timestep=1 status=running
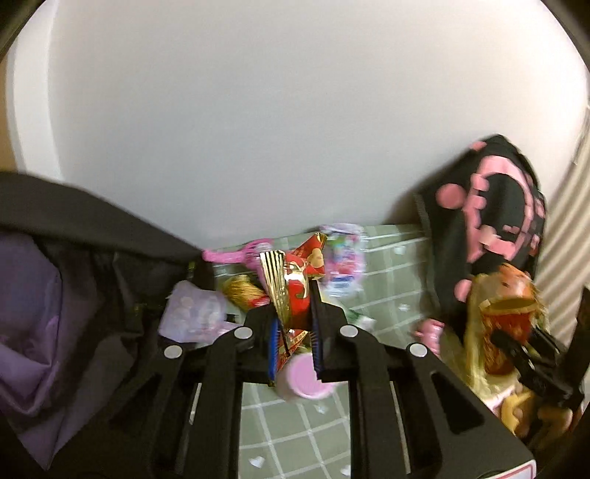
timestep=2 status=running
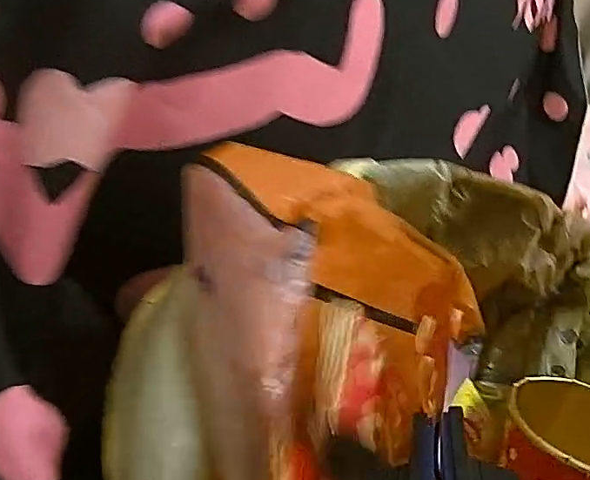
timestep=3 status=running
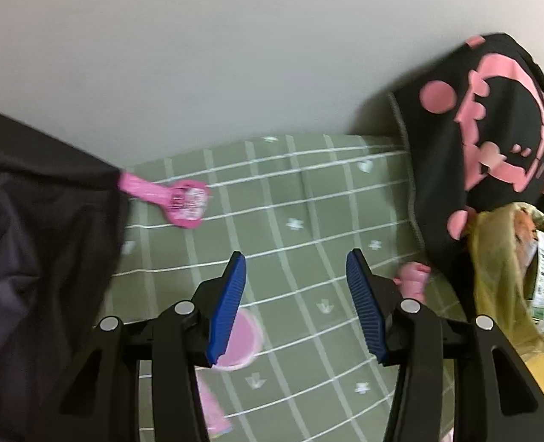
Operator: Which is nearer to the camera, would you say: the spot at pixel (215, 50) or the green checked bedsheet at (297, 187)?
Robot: the spot at pixel (215, 50)
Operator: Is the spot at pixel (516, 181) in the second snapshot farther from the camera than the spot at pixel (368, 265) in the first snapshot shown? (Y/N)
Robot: Y
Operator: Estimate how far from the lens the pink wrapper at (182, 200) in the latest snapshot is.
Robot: 265 mm
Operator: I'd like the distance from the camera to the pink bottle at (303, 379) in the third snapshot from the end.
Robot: 181 mm
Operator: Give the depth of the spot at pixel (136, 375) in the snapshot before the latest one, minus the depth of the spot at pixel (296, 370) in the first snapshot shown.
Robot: -28 mm
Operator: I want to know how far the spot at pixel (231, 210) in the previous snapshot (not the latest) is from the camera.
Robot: 157 mm
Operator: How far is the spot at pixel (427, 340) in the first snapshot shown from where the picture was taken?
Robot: 288 mm
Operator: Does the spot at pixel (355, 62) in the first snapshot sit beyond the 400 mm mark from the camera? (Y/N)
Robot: N
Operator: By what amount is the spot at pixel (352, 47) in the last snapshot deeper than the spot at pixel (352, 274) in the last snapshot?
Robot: 107 mm
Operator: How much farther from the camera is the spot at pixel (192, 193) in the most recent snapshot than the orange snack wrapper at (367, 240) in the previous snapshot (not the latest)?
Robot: 95 mm
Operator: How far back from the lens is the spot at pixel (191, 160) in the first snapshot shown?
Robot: 202 mm
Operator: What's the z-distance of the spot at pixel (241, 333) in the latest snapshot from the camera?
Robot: 170 mm
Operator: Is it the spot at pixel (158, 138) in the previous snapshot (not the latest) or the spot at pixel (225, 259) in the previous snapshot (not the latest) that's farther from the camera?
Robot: the spot at pixel (158, 138) in the previous snapshot (not the latest)
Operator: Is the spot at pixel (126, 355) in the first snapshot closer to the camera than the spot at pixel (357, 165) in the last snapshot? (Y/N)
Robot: Y
